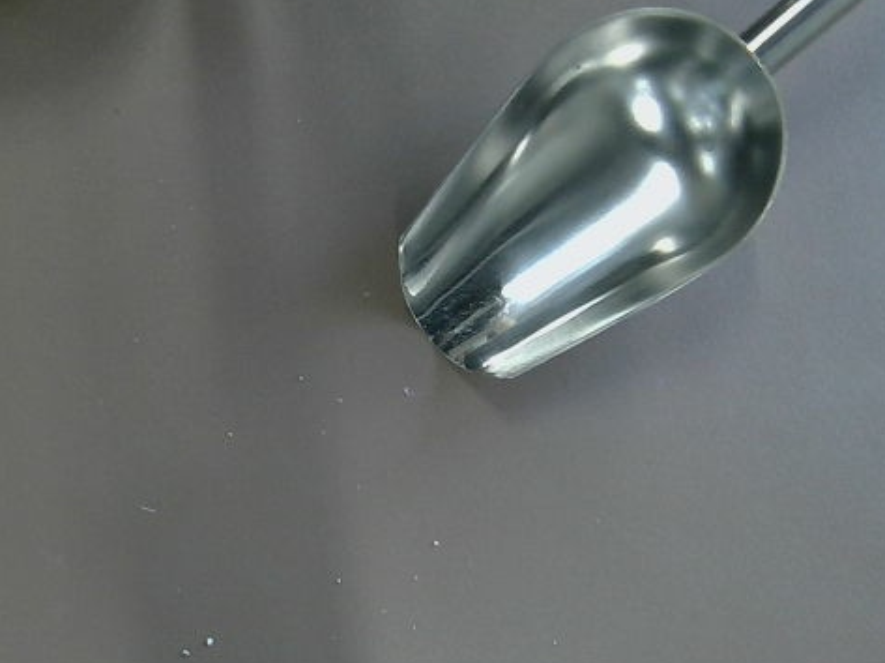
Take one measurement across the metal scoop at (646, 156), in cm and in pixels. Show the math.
Real size ≈ 9.5 cm
Edges: (548, 58), (734, 244)
Size in pixels = √((734 - 548)² + (244 - 58)²) = 263 px
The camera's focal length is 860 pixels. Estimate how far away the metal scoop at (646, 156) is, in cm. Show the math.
Distance = focal length · real size / size in pixels = 860 · 9.5 / 263 = 31.1 cm
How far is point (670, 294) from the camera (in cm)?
34.5
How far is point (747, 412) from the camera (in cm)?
34.1
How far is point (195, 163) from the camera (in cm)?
36.2
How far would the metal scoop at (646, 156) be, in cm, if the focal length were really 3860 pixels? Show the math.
Distance = focal length · real size / size in pixels = 3860 · 9.5 / 263 = 139.4 cm
